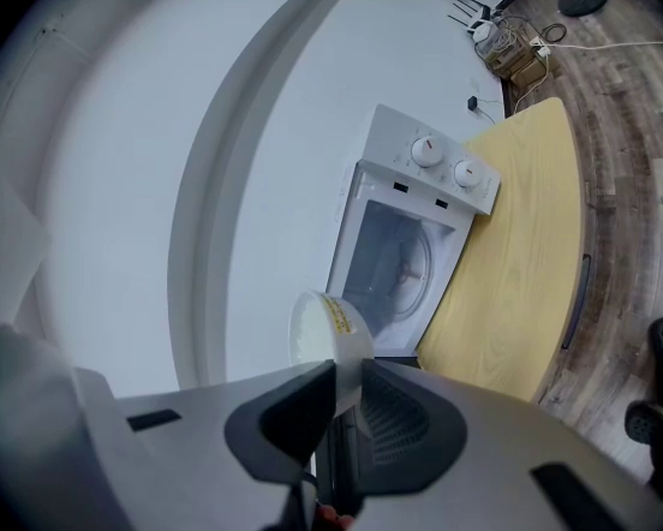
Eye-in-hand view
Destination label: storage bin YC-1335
**Question:** From this vantage point, how far off is point x=428, y=304 (inches)?
**Answer:** 13.9 inches

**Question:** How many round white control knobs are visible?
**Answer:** There are two round white knobs.

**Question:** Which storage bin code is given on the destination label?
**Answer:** YC-1335

**Question:** i need the depth for point x=459, y=144
Measure in inches.
**Answer:** 8.1 inches

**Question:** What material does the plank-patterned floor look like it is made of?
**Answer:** Wood

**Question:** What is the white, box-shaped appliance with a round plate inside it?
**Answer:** A microwave oven

